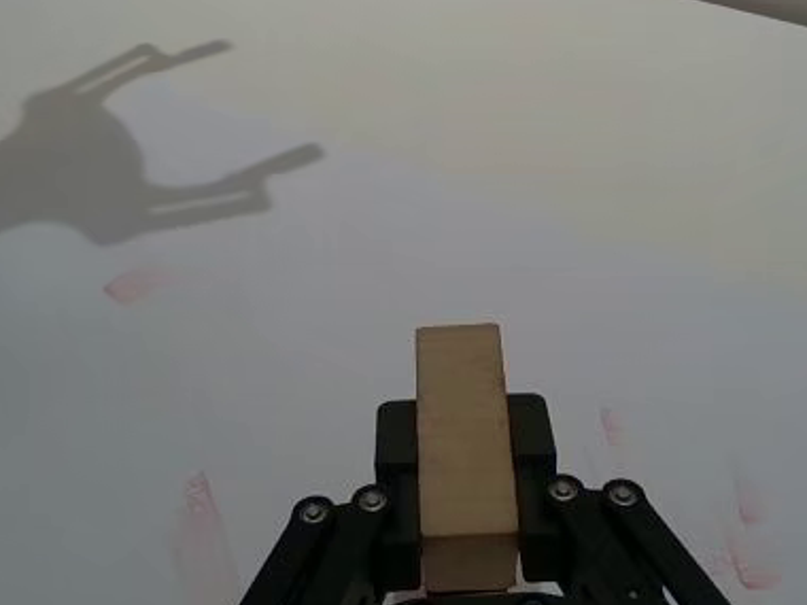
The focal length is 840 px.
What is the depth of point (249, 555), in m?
0.200
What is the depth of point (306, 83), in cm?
34.1
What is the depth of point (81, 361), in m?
0.241
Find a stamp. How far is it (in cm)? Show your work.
Location: (464, 385)
Edge pixels: (418, 459), (515, 456)
Size in pixels = √((515 - 418)² + (459 - 456)²) = 97 px
Actual size ≈ 1.8 cm
Distance from the camera = focal length × actual size / size in pixels = 840 × 1.8 / 97 = 15.6 cm
